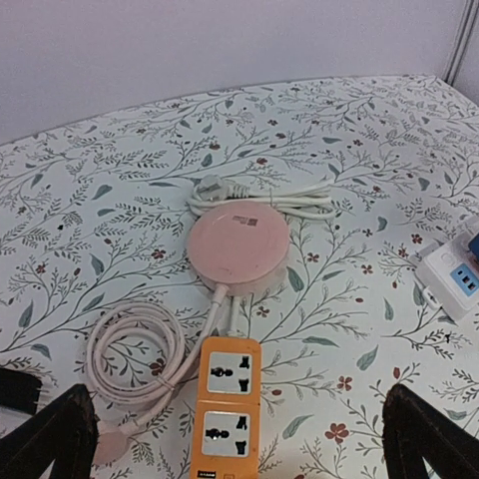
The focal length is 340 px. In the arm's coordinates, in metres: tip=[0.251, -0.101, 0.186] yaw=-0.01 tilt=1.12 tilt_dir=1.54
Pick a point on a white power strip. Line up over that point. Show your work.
White power strip: at (456, 281)
Going straight down, the gripper lands at: (227, 445)
Gap right in the picture ≈ 0.241 m
Gap up in the picture ≈ 0.141 m
Picture right, in the arm's axes = (cos(yaw), sin(yaw)) = (cos(-0.01), sin(-0.01)) = (1.000, -0.010)
Picture up, in the arm's axes = (-sin(yaw), cos(yaw)) = (0.010, 1.000)
Move = gap right × picture right + gap up × picture up = 0.241 × (1.000, -0.010) + 0.141 × (0.010, 1.000) = (0.242, 0.139) m
Goal = tip + move = (0.251, -0.101) + (0.242, 0.139) = (0.493, 0.038) m
Distance to move = √(0.242² + 0.139²) = 0.279 m
Lined up to begin with (within 0.02 m)? 0.279 ≥ 0.02, so no
